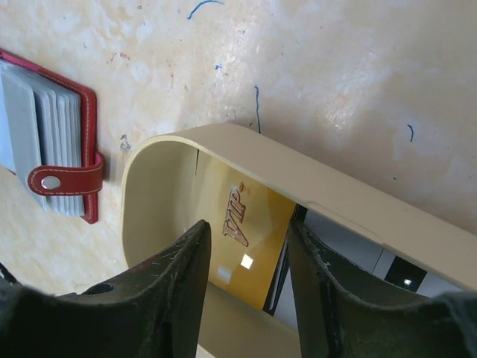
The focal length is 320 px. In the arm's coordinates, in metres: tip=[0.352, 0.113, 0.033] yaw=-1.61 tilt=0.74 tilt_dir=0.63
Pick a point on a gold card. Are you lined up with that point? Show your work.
Gold card: at (238, 203)
Going straight down, the gripper lands at: (257, 220)
Offset right in the image ≈ -0.010 m
Offset up in the image ≈ 0.007 m
Image right, in the arm's axes = (cos(yaw), sin(yaw)) = (cos(-1.61), sin(-1.61)) = (-0.039, -0.999)
Image up, in the arm's axes = (-sin(yaw), cos(yaw)) = (0.999, -0.039)
Move = offset right × image right + offset up × image up = -0.010 × (-0.039, -0.999) + 0.007 × (0.999, -0.039) = (0.007, 0.010) m
New position = tip + move = (0.352, 0.113) + (0.007, 0.010) = (0.359, 0.123) m
Distance to move = √(0.007² + 0.010²) = 0.012 m
Lined up (within 0.02 m)? 0.012 < 0.02, so yes
